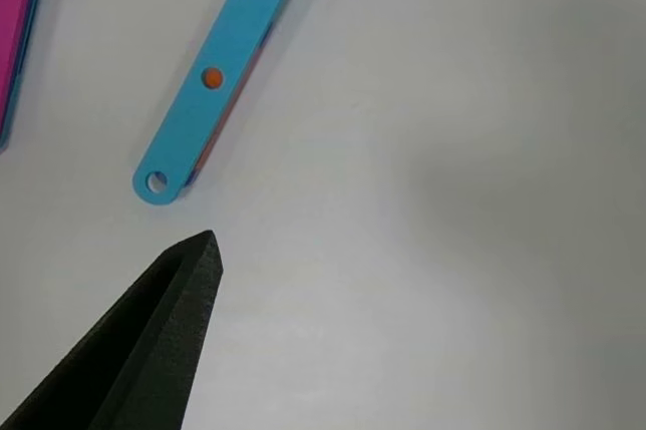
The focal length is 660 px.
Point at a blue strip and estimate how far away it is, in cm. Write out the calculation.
Location: (255, 1)
Edges: (193, 65), (237, 87)
Size in pixels = sqrt((237 - 193)^2 + (87 - 65)^2) = 49 px
Actual size: about 2.0 cm
Distance = focal length * actual size / size in pixels = 660 * 2.0 / 49 = 26.9 cm
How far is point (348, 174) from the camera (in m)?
0.289
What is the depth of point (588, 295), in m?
0.292
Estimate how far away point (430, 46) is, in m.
0.283
